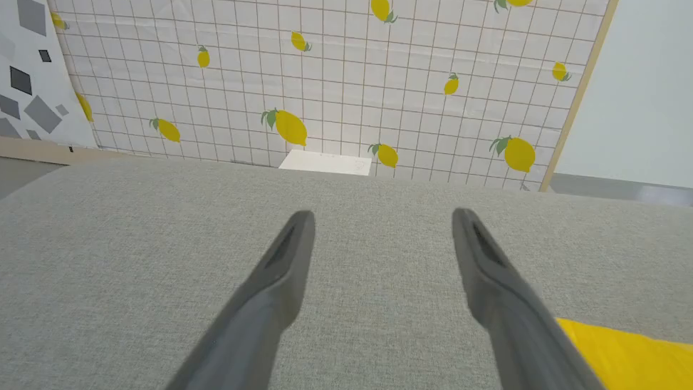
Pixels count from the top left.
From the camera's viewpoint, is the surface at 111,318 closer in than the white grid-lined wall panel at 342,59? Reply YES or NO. YES
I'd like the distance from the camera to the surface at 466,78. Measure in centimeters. 77.3 cm
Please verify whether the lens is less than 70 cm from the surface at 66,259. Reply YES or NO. YES
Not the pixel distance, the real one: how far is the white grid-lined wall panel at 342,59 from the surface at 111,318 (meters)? 0.702 m
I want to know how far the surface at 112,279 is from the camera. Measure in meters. 0.254 m
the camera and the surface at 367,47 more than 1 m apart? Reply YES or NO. NO
